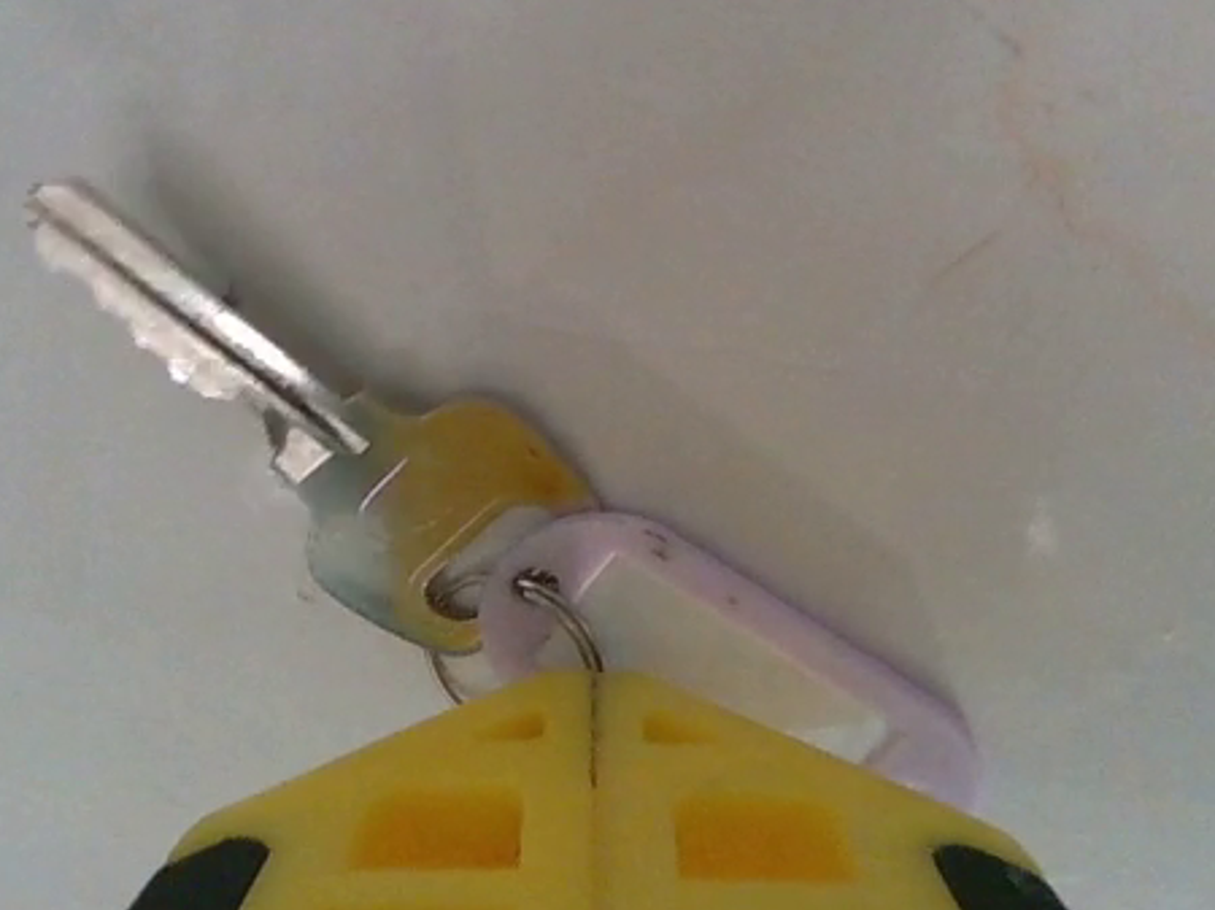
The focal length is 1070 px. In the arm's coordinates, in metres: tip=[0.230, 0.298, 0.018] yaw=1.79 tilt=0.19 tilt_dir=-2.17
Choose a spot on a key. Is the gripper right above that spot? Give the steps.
Key: pixel (306, 409)
Where the gripper would land: (605, 694)
Offset right in the image ≈ -0.025 m
Offset up in the image ≈ 0.028 m
Image right, in the arm's axes = (cos(yaw), sin(yaw)) = (cos(1.79), sin(1.79)) = (-0.217, 0.976)
Image up, in the arm's axes = (-sin(yaw), cos(yaw)) = (-0.976, -0.217)
Move = offset right * image right + offset up * image up = -0.025 * (-0.217, 0.976) + 0.028 * (-0.976, -0.217) = (-0.022, -0.030) m
Target = tip + move = (0.230, 0.298) + (-0.022, -0.030) = (0.208, 0.268) m
Length of the move = sqrt((-0.022)^2 + (-0.030)^2) = 0.037 m
Lined up (within 0.02 m)? 0.037 >= 0.02, so no
